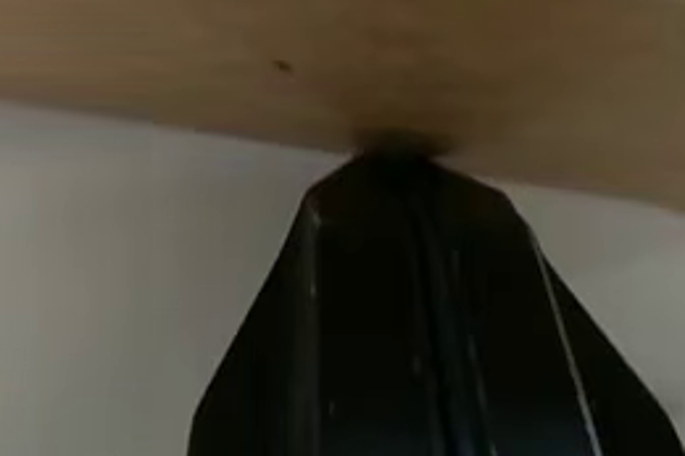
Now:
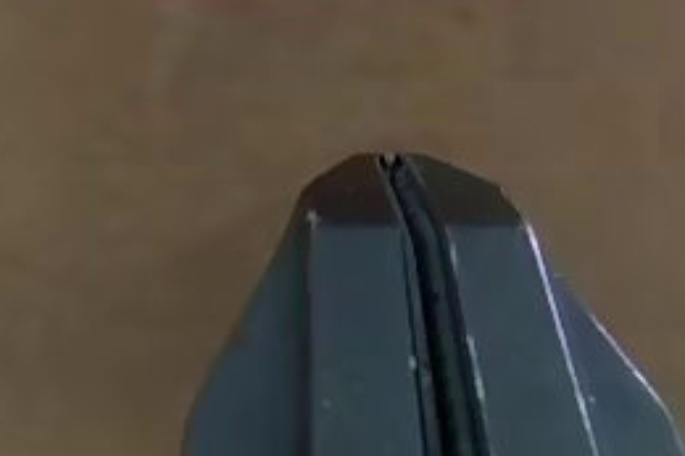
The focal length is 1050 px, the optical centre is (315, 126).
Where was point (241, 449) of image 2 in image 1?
on the gripper
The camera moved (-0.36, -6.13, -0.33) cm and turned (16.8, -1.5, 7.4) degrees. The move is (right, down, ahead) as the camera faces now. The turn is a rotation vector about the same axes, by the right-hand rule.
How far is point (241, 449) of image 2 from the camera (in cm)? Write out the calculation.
In image 1: it moves with the camera, so can't triangulate
Depth by eye ~ 6.0 cm
